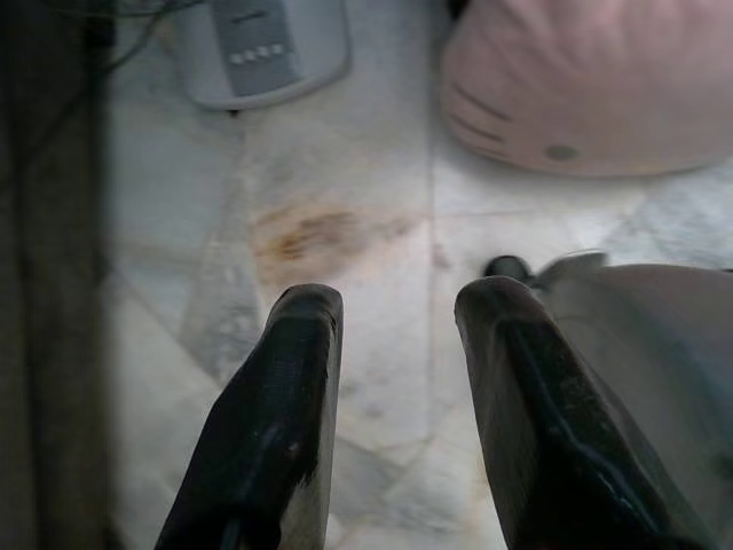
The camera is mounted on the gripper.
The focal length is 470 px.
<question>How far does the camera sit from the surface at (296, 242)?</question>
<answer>Depth: 65.8 centimeters.</answer>
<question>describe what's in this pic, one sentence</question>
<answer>Two dark gripper fingers point out over a pale, marble-patterned floor with a brownish stain, with a rounded pink object, a grey device with a row of buttons and a pale curved object around them.</answer>
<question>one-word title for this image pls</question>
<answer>Floor</answer>
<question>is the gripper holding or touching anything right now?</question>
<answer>No, the jaws are open with nothing between them.</answer>
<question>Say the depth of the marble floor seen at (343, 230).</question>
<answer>Around 64.9 centimeters.</answer>
